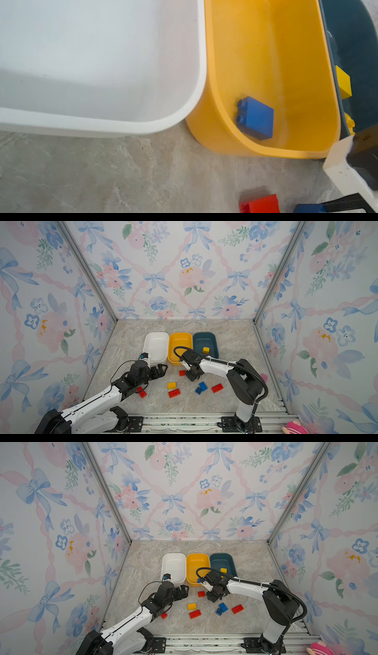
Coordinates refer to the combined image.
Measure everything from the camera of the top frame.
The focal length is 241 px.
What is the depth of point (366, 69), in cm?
38.5
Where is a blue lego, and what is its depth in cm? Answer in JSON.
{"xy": [255, 118], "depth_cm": 24.7}
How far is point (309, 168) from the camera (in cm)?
31.0
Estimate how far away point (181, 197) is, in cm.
20.0
